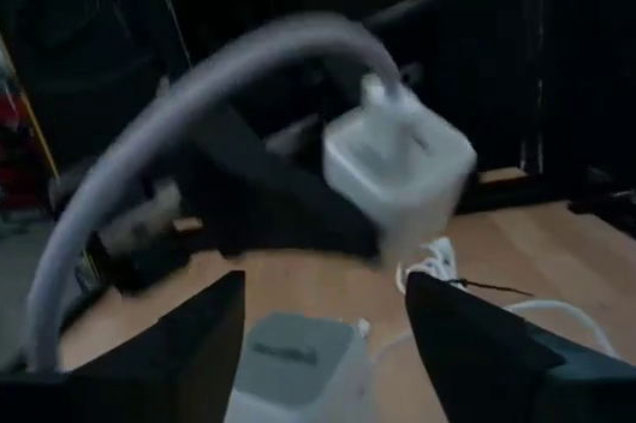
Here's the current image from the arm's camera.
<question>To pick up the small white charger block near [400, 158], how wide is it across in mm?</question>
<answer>43</answer>
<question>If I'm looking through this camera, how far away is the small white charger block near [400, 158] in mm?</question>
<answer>99</answer>
